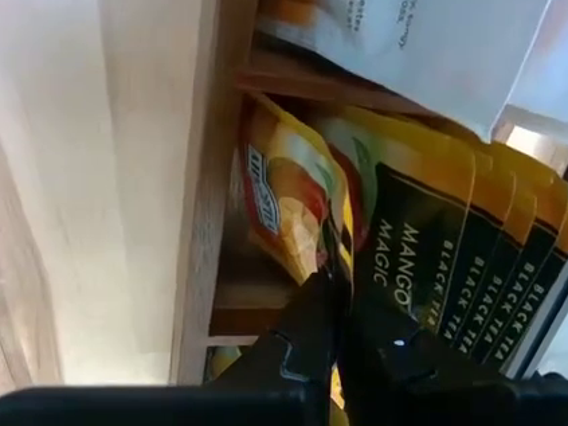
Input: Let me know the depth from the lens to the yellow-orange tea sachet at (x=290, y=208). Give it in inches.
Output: Approximately 4.4 inches
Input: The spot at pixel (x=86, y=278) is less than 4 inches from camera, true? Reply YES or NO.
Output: NO
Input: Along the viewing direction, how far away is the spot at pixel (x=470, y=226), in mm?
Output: Approximately 98 millimetres
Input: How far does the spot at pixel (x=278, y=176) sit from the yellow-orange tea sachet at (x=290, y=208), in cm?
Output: Approximately 0.9 centimetres
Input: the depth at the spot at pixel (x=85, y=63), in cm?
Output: Approximately 13.0 centimetres
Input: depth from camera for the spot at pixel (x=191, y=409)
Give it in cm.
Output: Approximately 3.3 centimetres
